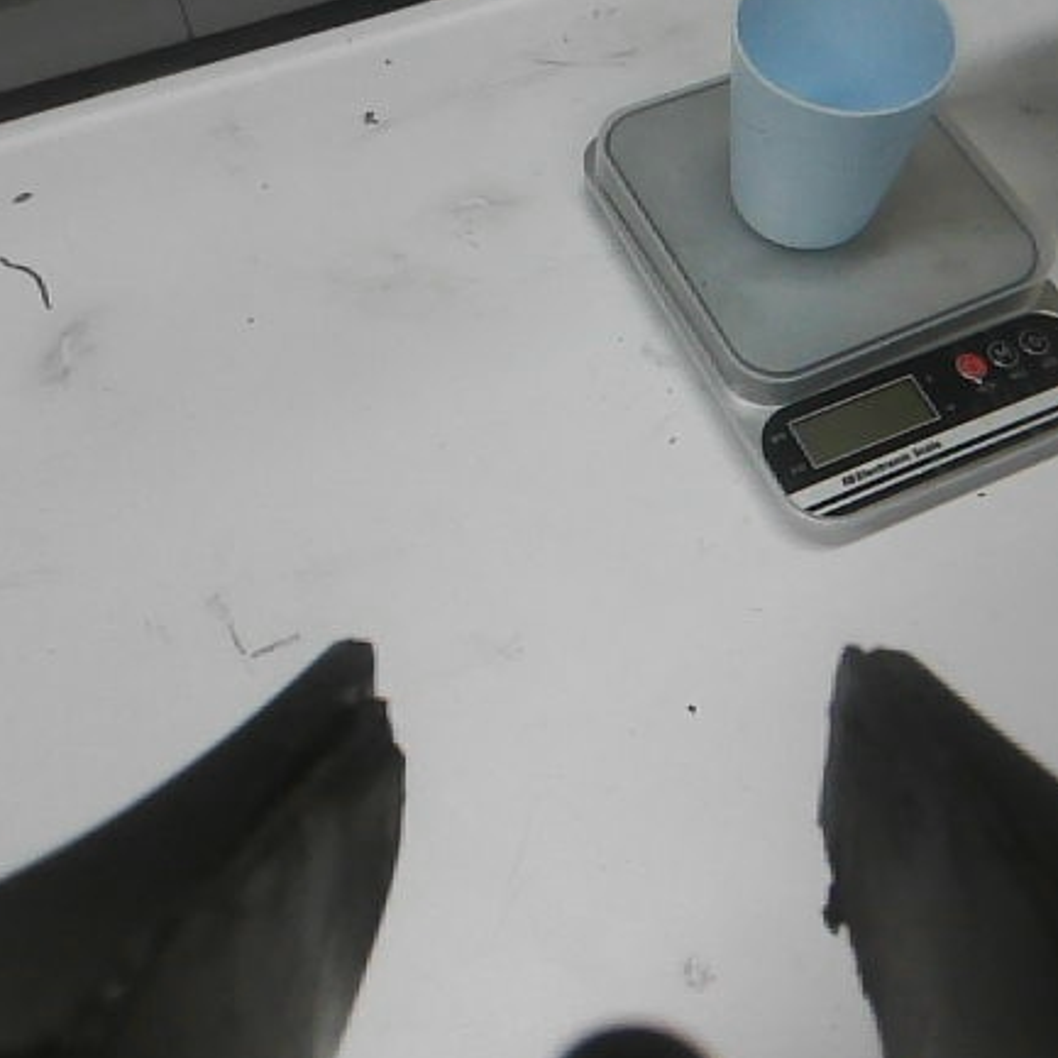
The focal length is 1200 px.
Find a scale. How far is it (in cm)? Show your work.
Pixel: (910, 362)
Edges: (699, 367), (1003, 184)
Size in the image = √((1003 − 699)² + (367 − 184)²) = 355 px
True size ≈ 14.6 cm
Depth = focal length × true size / size in the image = 1200 × 14.6 / 355 = 49.4 cm
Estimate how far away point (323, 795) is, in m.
0.10
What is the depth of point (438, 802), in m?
0.38
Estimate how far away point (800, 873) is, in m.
0.38
